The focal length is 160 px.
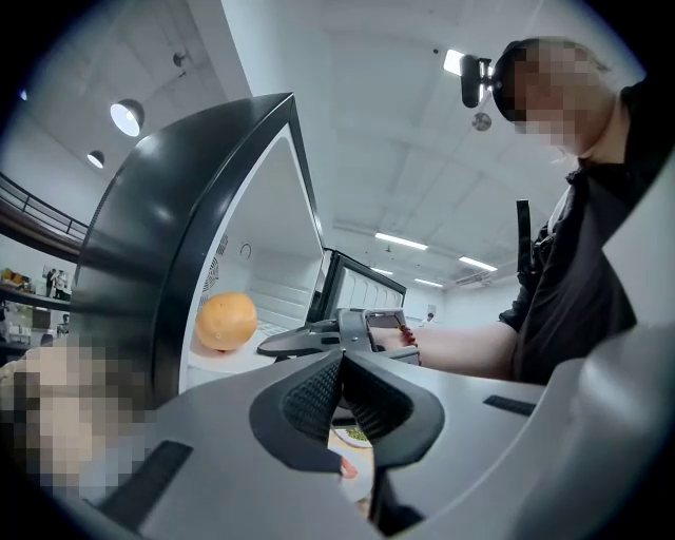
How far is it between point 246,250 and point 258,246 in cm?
4.2

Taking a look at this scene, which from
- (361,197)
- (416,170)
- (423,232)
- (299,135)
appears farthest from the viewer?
(423,232)

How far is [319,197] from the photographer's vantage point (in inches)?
107.63

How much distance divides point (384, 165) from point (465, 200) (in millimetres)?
1811

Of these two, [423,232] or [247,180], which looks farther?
[423,232]

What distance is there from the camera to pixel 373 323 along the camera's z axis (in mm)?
203

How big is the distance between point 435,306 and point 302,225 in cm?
650.8

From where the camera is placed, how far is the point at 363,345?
5.60 inches

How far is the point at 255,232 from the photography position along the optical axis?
1.145ft

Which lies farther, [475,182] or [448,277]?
[448,277]

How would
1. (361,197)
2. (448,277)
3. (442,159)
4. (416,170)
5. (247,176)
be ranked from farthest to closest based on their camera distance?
(448,277), (361,197), (416,170), (442,159), (247,176)

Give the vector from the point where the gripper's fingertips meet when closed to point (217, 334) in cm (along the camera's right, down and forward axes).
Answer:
(-13.8, 1.6, 3.1)

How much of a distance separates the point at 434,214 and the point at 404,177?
1188 mm

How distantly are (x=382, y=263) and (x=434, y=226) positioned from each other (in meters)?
2.324

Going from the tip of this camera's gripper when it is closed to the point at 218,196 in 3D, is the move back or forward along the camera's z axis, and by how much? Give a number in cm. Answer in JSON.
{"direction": "back", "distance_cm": 3.0}

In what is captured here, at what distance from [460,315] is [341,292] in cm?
640.9

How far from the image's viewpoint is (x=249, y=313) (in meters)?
0.169

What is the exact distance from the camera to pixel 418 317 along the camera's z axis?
5.382m

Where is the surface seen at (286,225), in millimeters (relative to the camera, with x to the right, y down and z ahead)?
(-105, -92, 305)

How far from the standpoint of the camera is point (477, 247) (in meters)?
3.621

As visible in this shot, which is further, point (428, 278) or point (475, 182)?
point (428, 278)

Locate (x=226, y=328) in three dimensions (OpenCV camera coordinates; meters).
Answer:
(-0.122, 0.063, 0.146)

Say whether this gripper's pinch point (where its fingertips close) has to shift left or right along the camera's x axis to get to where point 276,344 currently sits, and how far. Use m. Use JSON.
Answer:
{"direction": "left", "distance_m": 0.084}

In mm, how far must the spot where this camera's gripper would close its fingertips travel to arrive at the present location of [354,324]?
55

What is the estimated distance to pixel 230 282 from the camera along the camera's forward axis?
0.374 meters

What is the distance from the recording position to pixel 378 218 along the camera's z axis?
383.0 centimetres

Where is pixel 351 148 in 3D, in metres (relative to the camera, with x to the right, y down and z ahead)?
(0.220, -2.087, 2.310)
